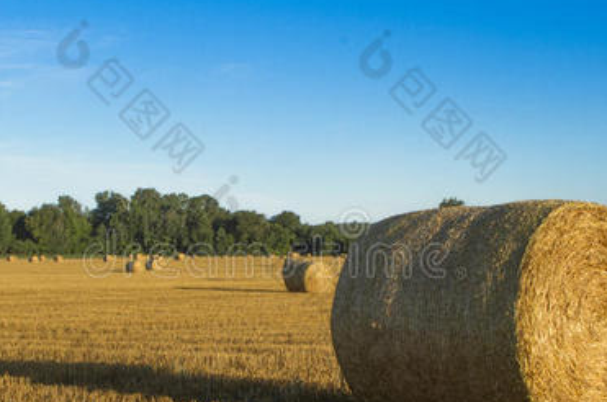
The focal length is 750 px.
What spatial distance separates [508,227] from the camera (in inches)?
261

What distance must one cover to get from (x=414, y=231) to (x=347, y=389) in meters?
2.08

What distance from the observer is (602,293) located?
7141 millimetres

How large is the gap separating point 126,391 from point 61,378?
127cm

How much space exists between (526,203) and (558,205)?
29 centimetres

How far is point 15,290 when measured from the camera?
1097 inches

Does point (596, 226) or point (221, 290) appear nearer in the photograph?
point (596, 226)

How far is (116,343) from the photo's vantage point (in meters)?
12.3

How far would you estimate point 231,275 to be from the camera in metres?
40.2

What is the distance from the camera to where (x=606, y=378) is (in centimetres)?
684

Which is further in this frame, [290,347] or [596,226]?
[290,347]

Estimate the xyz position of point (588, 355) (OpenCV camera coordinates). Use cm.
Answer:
(255, 139, 679)

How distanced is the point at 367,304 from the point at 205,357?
4.09 m

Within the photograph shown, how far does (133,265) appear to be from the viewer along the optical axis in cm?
4685

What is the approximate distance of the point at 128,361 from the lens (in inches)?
398

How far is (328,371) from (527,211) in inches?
140

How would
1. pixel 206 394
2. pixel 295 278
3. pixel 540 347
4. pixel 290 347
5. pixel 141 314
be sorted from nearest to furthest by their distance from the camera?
1. pixel 540 347
2. pixel 206 394
3. pixel 290 347
4. pixel 141 314
5. pixel 295 278

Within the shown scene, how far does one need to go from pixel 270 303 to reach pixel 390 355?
14.2 meters

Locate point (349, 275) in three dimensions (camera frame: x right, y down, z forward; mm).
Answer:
(449, 736, 7403)

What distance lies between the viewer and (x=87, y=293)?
2633 cm

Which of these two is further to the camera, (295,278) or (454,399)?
(295,278)

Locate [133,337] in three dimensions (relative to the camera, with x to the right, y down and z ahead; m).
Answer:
(-3.06, 2.46, 13.32)

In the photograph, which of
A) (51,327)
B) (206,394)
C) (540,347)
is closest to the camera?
(540,347)
